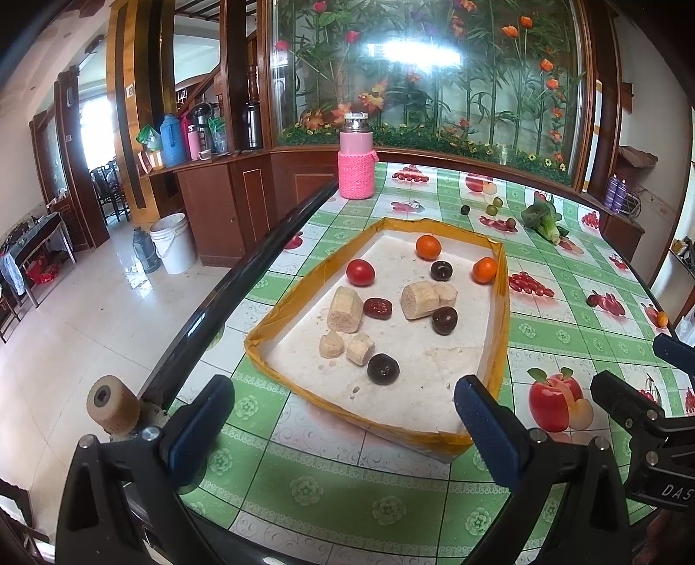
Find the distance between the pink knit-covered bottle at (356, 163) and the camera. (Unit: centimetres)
48.1 cm
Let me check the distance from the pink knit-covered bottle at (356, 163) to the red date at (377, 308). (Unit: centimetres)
35.3 cm
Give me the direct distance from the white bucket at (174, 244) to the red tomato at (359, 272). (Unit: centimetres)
171.0 cm
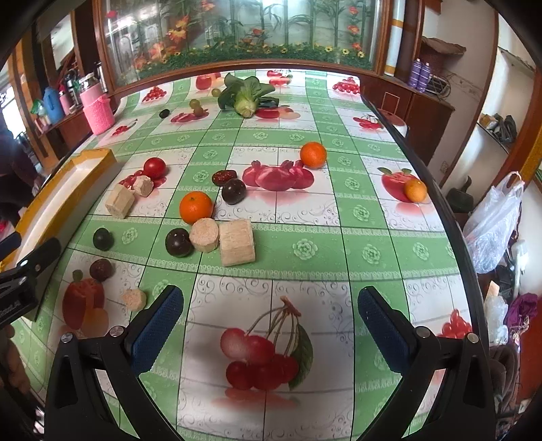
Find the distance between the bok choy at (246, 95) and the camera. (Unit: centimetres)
34.2 cm
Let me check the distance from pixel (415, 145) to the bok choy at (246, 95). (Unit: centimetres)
135.7 cm
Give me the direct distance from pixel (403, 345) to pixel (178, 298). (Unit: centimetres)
10.7 cm
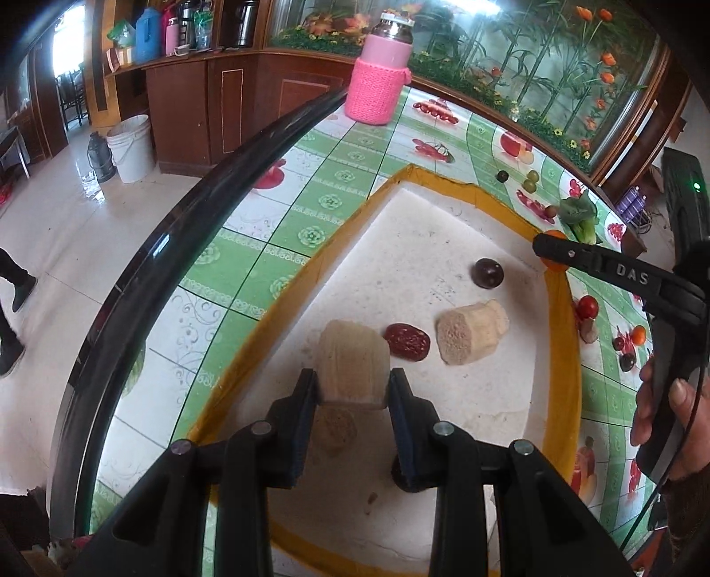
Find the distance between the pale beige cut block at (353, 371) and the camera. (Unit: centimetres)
10.3 cm
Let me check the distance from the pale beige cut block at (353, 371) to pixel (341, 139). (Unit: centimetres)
30.5 cm
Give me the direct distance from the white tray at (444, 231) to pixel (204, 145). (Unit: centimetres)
139.1 cm
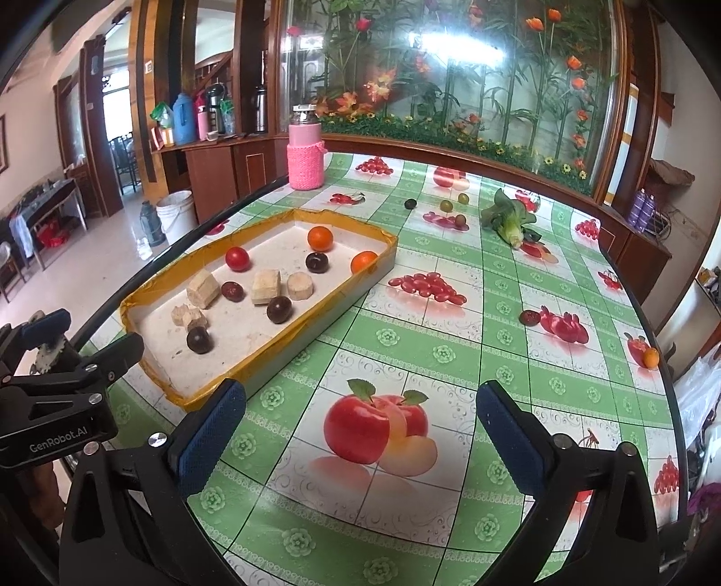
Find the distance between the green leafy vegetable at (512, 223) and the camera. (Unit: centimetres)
42.0 cm
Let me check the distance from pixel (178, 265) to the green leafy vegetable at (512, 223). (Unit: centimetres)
51.3 cm
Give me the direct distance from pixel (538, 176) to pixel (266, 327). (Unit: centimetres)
140.0 cm
